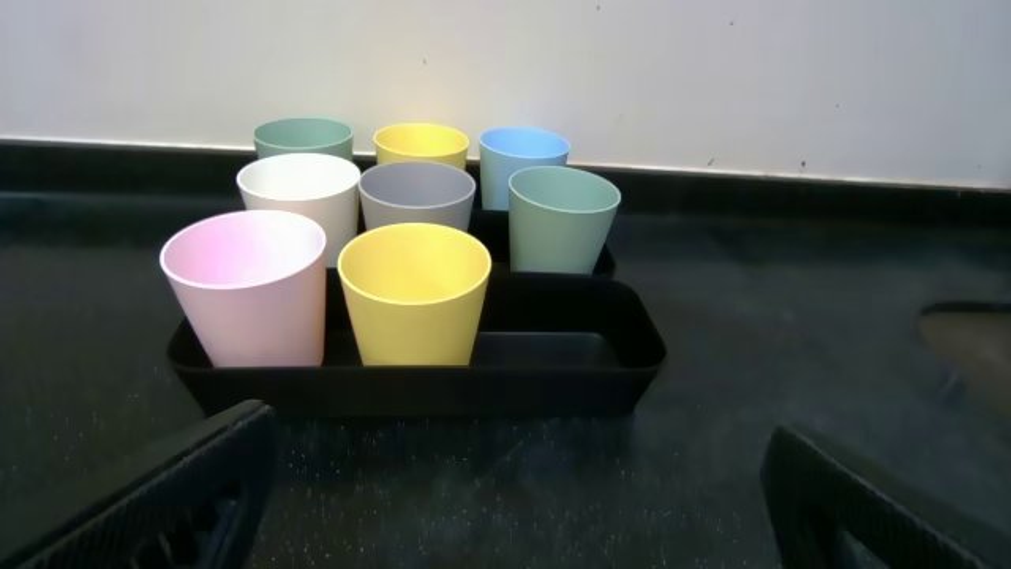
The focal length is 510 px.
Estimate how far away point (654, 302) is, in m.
0.42
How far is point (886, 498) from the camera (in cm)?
6.8
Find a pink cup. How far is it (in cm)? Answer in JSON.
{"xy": [244, 267], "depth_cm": 29.0}
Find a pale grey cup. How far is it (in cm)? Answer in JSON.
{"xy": [416, 192], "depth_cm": 38.6}
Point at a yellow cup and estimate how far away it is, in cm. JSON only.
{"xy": [413, 266], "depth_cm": 30.7}
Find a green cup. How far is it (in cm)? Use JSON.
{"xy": [556, 190], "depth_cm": 40.4}
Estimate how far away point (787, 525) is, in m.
0.09
